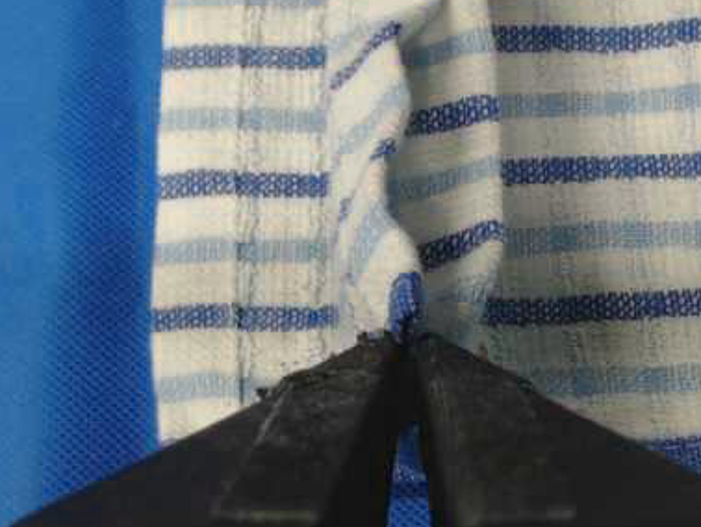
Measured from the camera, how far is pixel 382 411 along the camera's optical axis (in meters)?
0.131

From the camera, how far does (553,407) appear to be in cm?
11.7

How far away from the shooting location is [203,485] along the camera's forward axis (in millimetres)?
97

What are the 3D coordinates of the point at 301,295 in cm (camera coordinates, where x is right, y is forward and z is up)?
(-0.8, 20.7, -0.6)

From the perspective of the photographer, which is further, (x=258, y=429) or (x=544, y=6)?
(x=544, y=6)

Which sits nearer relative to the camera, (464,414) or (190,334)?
(464,414)

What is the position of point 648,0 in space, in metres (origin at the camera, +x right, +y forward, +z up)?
(0.053, 0.213, 0.046)

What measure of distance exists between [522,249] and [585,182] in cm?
1.6

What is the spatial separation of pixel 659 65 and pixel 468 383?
0.105 meters

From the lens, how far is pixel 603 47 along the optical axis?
212 mm

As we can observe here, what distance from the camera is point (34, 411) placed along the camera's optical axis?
0.224 m

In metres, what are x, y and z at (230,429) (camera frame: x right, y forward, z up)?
(-0.011, 0.113, -0.016)

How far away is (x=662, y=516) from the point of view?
0.085 metres

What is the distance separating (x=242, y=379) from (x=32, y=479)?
4.6 centimetres

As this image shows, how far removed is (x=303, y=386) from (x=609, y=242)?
90mm

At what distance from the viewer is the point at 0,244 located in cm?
23.7

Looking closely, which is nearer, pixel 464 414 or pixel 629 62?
pixel 464 414

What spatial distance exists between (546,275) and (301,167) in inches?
1.84

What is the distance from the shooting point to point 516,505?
9.0cm

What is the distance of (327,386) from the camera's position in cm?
12.9
